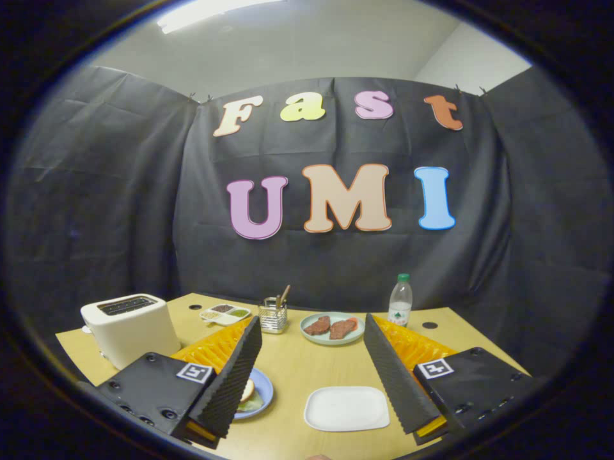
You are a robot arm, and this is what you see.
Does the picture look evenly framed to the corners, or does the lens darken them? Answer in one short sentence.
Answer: The wide-angle lens leaves the corners dark, with a rounded view in the middle.
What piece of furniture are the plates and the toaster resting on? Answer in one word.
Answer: Table
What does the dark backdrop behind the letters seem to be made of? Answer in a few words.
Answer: Black fabric or cloth
Which of these is closer to the viewer: pixel <205, 186> or pixel <365, 129>? Use a full sentence.
Answer: In the depth comparison of pixel <205, 186> and pixel <365, 129>, the closer one is pixel <365, 129>.
